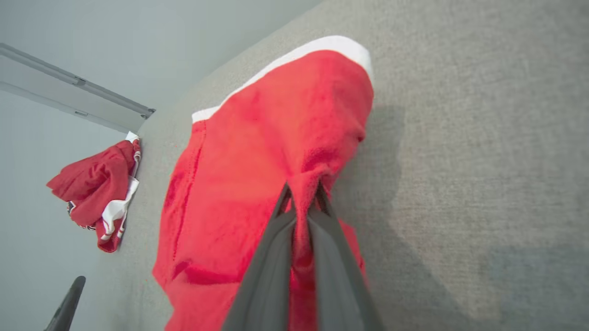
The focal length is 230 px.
depth from camera for the point at (143, 207)
I need it in centimetres.
Answer: Approx. 35.3 centimetres.
How far off is the point at (143, 207) from the point at (204, 51)? I need it in centimetres.
Answer: Approx. 51.5 centimetres.
Out of the point at (204, 51) and the point at (123, 165), which one is the farther away?
Answer: The point at (204, 51).
The point at (120, 269) and the point at (151, 149): which of them is farther from the lens?
Answer: The point at (151, 149).
Along the viewing direction, how far away is the point at (170, 91)? I need it in centimetres.
Answer: Approx. 84.0 centimetres.
Would you say the point at (111, 113) lies more than 40 centimetres from where the camera is?
Answer: Yes.
Give the 3D distance separating the point at (111, 113) and the point at (151, 149). I need it in centimetres.
Answer: Approx. 67.6 centimetres.
